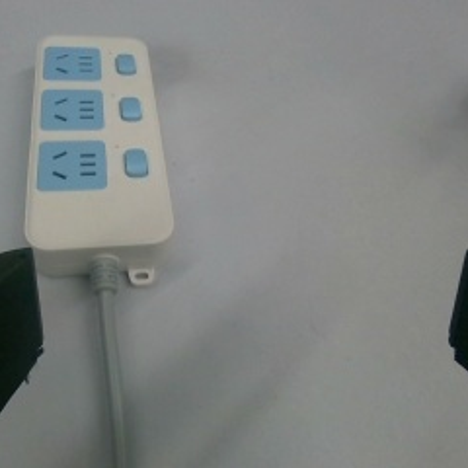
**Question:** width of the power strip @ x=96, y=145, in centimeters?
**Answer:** I'd estimate 6.9 cm.

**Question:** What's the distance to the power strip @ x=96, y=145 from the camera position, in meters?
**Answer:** It's roughly 0.228 m from the lens.

